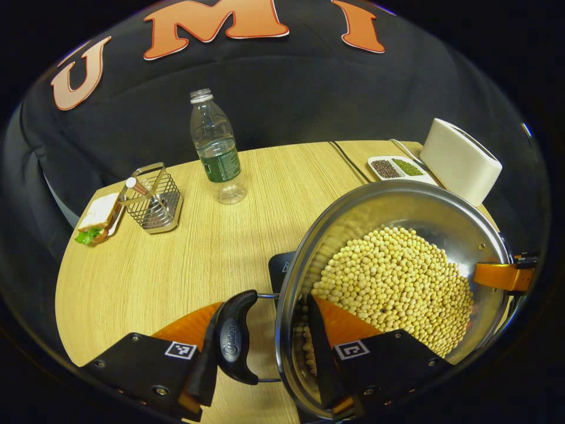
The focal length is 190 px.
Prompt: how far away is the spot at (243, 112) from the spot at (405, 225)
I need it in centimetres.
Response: 43.5 centimetres

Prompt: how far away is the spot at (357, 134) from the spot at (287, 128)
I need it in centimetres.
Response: 21.9 centimetres

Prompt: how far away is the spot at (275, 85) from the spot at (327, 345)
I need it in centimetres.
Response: 49.8 centimetres

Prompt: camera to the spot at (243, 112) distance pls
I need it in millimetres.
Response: 399 millimetres

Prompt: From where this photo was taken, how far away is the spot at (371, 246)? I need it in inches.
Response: 7.1 inches

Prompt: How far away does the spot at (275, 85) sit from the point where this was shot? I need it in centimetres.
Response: 34.6 centimetres

